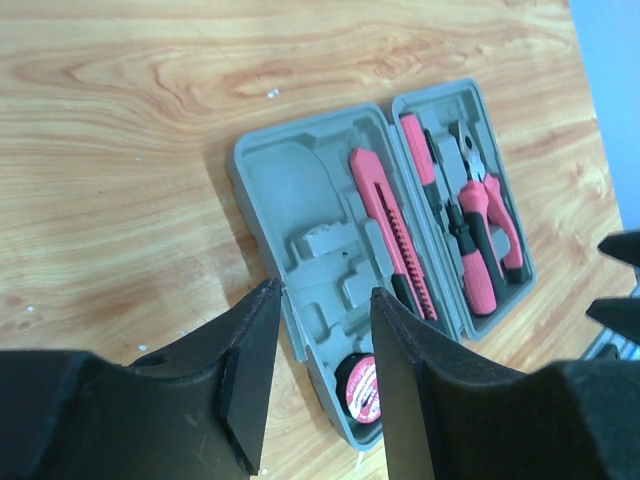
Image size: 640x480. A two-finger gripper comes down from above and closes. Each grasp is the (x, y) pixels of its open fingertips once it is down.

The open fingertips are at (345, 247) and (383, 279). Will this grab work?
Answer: No

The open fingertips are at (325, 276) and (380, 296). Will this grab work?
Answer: Yes

